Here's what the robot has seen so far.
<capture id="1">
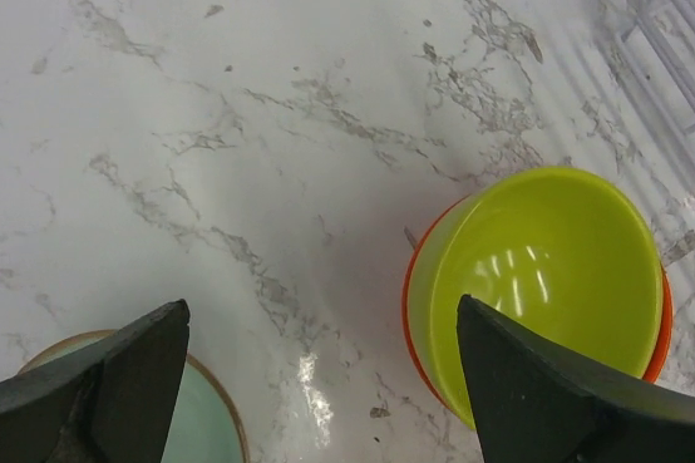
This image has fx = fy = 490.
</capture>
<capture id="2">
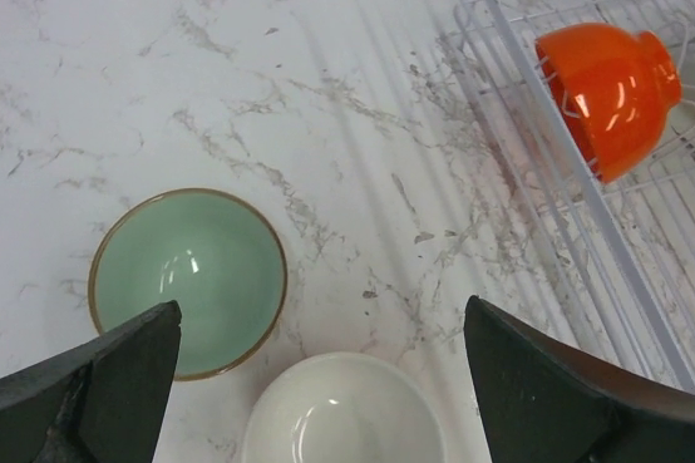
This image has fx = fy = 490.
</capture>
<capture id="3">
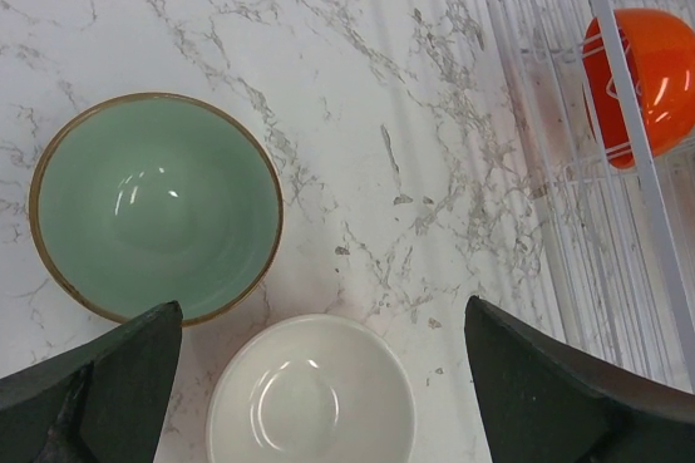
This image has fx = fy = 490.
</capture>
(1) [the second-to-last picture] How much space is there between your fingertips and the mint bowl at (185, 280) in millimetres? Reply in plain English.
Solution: My estimate: 210 millimeters.
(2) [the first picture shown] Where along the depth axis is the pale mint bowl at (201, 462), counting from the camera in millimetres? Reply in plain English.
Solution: I'd say 254 millimeters.
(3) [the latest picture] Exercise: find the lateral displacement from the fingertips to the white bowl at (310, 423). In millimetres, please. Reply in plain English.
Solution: 8 millimeters left, more or less.
